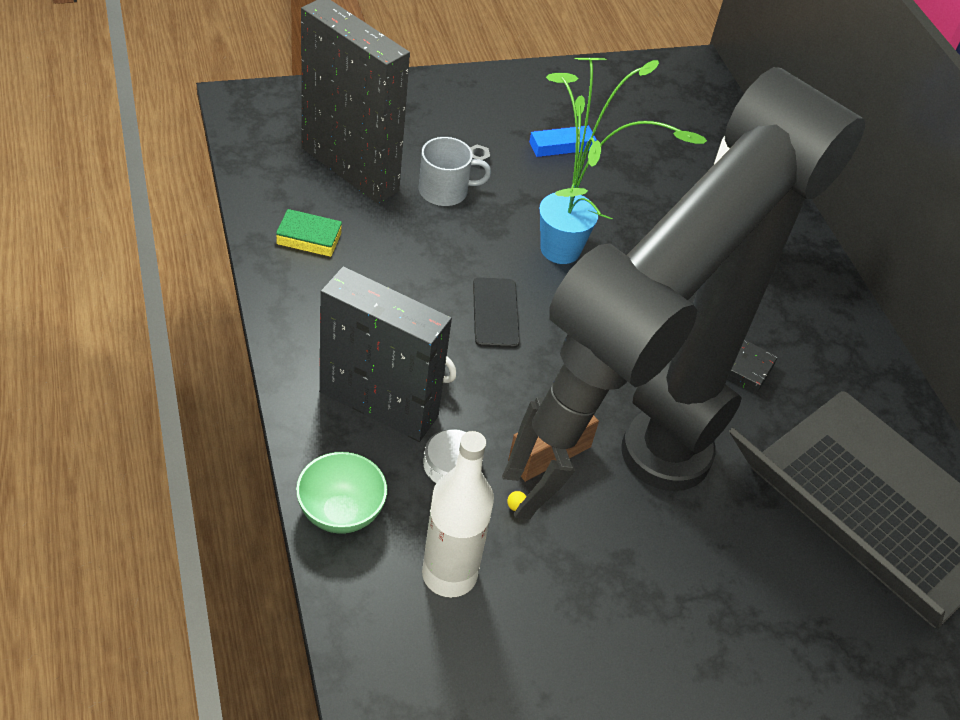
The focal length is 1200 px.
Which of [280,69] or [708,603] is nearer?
[708,603]

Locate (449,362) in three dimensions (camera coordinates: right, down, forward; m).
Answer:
(-0.045, 0.004, 1.778)

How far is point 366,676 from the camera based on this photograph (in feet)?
4.975

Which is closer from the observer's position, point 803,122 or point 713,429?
point 803,122

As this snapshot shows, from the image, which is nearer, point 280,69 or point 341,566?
point 341,566

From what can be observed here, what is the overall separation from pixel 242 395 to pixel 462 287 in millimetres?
1083

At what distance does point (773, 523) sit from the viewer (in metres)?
1.738

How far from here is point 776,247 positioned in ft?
4.675

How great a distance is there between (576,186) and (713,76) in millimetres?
657

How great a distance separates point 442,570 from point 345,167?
0.832 metres

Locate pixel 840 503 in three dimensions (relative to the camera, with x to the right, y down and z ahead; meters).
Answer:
(0.530, 0.211, 1.758)

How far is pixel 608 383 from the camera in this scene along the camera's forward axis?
124.9 cm

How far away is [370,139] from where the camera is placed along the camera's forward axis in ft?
6.542

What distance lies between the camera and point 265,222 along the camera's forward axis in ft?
6.636

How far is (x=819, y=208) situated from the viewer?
7.210 feet

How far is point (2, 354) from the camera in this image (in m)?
2.888

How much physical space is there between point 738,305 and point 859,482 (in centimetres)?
45.7
